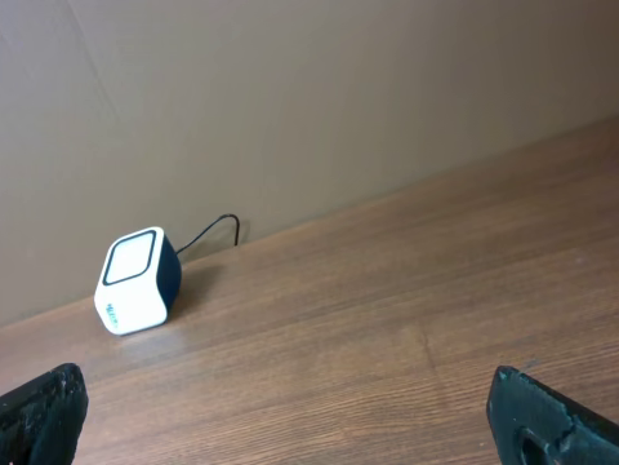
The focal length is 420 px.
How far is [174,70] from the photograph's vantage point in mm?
543

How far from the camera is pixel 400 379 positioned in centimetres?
32.3

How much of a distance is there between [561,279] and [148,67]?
0.527 meters

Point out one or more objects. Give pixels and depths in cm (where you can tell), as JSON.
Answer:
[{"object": "plain brown wall", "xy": [265, 105], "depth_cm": 56.9}, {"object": "thin cable", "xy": [237, 227]}]

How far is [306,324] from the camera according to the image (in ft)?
1.374

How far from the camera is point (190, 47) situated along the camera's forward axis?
0.531 m

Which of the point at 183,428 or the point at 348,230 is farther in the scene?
the point at 348,230

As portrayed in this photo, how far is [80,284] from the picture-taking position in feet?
2.222

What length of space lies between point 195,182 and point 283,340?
0.305m

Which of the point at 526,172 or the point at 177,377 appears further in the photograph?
the point at 526,172

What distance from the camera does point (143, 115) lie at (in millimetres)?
566

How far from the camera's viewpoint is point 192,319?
1.634 feet

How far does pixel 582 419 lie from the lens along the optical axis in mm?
70

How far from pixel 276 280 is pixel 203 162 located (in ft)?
0.708

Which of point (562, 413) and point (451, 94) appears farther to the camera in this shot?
point (451, 94)

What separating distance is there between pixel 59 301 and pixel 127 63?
41.6 cm

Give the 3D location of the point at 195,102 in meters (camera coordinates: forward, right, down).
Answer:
(0.563, -0.156, -0.177)

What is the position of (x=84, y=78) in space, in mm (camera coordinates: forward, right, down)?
(541, -302, -206)
